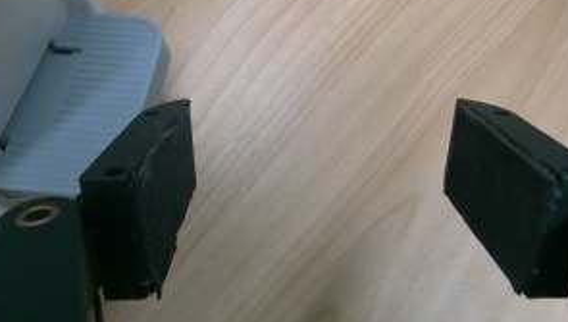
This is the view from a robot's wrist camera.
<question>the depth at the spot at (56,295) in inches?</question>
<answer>Depth: 2.2 inches.</answer>
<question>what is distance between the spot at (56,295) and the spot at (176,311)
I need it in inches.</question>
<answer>About 3.4 inches, straight-line.</answer>
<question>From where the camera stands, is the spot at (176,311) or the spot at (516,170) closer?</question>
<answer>The spot at (516,170) is the nearer one.</answer>
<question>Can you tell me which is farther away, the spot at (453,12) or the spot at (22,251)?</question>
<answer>I'd go with the spot at (453,12).</answer>
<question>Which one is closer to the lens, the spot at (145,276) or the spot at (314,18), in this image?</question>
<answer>Pretty sure it's the spot at (145,276).</answer>
